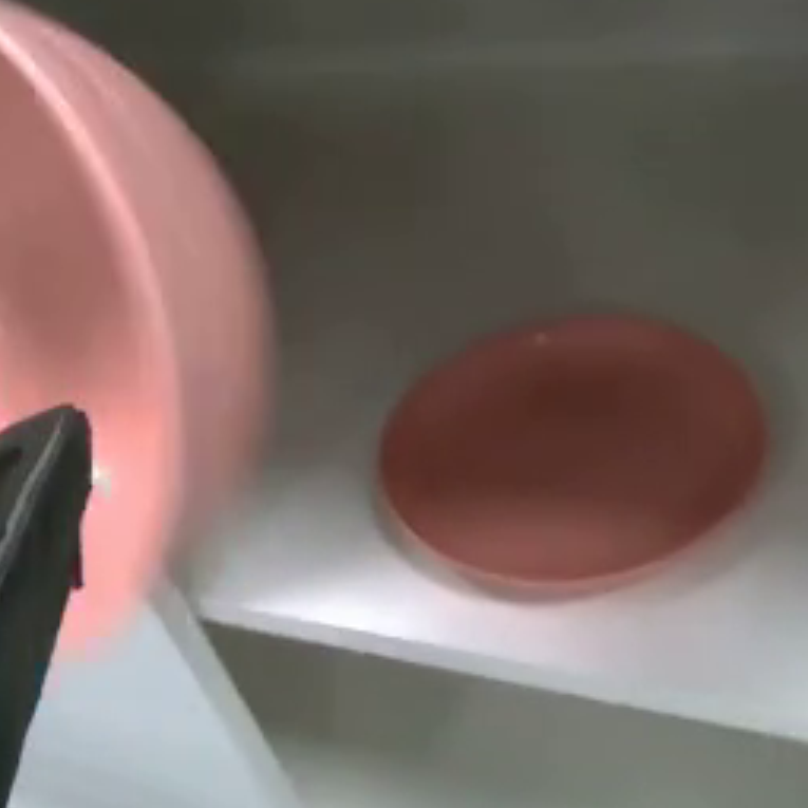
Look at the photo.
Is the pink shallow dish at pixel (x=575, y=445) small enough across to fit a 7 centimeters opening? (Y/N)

N

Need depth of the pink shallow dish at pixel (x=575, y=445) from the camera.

46.2 centimeters

